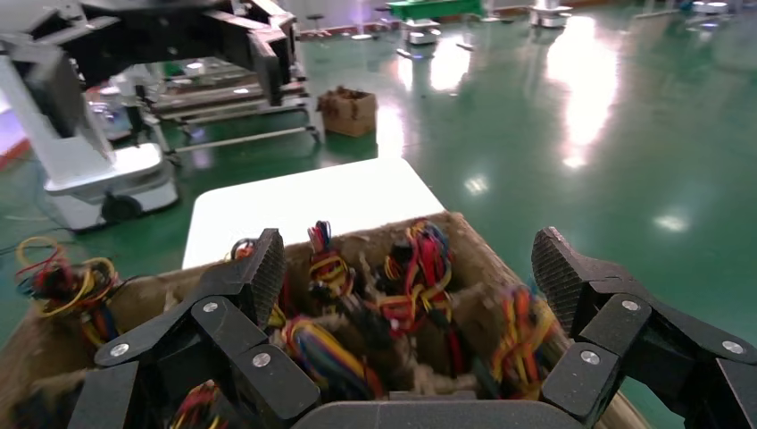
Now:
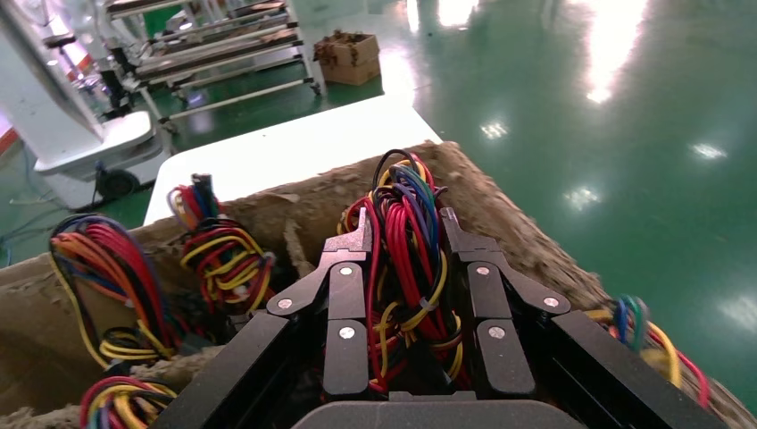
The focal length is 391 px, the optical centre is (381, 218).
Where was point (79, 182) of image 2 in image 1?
[85, 204]
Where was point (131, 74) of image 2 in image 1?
[149, 109]
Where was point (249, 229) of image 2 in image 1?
[339, 254]
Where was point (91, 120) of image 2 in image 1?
[106, 148]
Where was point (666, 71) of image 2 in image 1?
[628, 149]
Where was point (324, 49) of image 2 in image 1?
[327, 102]
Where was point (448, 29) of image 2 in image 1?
[440, 94]
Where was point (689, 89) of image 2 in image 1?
[647, 167]
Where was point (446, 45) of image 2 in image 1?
[437, 107]
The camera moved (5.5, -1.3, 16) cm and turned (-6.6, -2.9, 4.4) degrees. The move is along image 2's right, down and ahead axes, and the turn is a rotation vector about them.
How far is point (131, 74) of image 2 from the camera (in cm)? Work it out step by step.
In image 1: (149, 109)
Lens distortion: small
Corrected for the turn = (149, 109) rotated by (6.6, 2.9, -4.4) degrees = (158, 81)
Disparity in x = 158 - 131 = 27 px
Pixels from centre = 158 - 381 = -223 px
Depth = (focal length × move right - pixels from centre × move ahead) / disparity = (391 × 5.5 - (-223) × 16) / 27 = (2150.5 - (-3568)) / 27 = 5718.5 / 27 = 211.8 cm
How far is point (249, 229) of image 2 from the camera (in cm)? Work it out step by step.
In image 1: (339, 254)
Lens distortion: small
Corrected for the turn = (339, 254) rotated by (6.6, 2.9, -4.4) degrees = (360, 211)
Disparity in x = 360 - 249 = 111 px
Pixels from centre = 360 - 381 = -21 px
Depth = (focal length × move right - pixels from centre × move ahead) / disparity = (391 × 5.5 - (-21) × 16) / 111 = (2150.5 - (-336)) / 111 = 2486.5 / 111 = 22.4 cm
